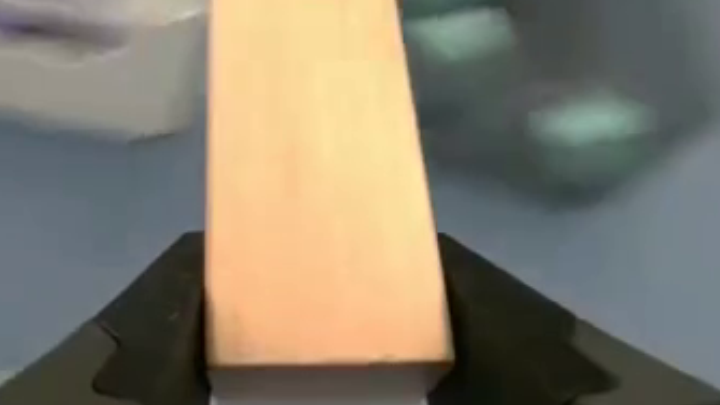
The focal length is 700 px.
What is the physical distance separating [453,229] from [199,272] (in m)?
0.235

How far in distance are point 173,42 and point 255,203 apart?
17.1 centimetres

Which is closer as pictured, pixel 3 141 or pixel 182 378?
pixel 182 378

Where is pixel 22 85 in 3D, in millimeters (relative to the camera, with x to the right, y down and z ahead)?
(-134, -46, 258)

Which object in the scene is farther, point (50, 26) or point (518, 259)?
point (518, 259)

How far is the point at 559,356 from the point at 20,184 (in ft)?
0.809

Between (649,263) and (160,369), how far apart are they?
308 mm

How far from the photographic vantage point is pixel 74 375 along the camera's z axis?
2.36 inches

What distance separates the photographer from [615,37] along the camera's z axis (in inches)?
16.81

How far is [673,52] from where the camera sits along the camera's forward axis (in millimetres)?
434

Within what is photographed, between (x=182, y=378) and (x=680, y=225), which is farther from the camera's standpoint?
(x=680, y=225)

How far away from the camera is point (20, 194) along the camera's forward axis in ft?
0.853

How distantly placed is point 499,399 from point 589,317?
0.245 metres

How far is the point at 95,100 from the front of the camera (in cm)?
26.8

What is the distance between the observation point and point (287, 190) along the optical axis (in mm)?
92

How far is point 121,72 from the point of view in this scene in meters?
0.252

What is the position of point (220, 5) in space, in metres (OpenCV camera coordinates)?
(-0.021, -0.030, 0.104)

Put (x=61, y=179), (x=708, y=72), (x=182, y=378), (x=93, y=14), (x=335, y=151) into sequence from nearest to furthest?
(x=182, y=378) < (x=335, y=151) < (x=93, y=14) < (x=61, y=179) < (x=708, y=72)

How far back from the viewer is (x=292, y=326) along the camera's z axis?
0.084 m

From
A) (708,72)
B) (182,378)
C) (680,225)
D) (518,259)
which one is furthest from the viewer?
(708,72)

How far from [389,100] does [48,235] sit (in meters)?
0.200

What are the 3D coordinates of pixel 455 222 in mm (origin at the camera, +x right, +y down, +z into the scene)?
(40, 8, 317)

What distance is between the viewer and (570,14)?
427 millimetres
